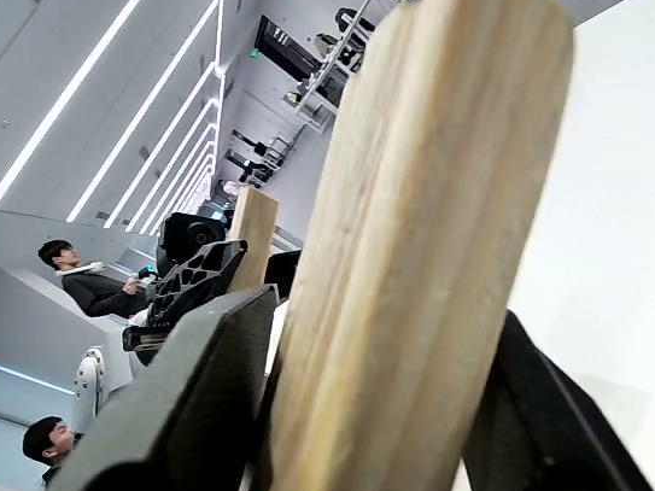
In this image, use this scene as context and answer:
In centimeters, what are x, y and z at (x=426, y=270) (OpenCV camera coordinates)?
(1.7, 0.4, 6.1)

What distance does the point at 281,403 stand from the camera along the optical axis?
69mm

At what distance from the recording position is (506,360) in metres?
0.067

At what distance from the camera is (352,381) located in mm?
60

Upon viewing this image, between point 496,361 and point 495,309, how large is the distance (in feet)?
0.040

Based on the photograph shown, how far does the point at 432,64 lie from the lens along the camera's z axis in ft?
0.203

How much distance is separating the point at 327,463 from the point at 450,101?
0.065m

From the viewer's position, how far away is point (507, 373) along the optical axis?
0.065 metres

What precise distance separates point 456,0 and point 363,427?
0.072 metres

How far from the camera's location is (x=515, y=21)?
62 millimetres

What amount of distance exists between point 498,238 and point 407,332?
2.3 centimetres

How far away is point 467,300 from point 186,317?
0.177ft

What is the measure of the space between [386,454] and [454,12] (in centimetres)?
7.5

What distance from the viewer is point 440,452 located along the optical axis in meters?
0.062

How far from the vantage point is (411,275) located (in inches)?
2.38

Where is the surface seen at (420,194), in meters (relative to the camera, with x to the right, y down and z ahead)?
(0.015, -0.008, 0.061)

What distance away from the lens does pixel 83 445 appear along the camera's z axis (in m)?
0.060

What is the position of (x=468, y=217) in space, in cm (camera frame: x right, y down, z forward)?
(2.4, -0.5, 6.2)
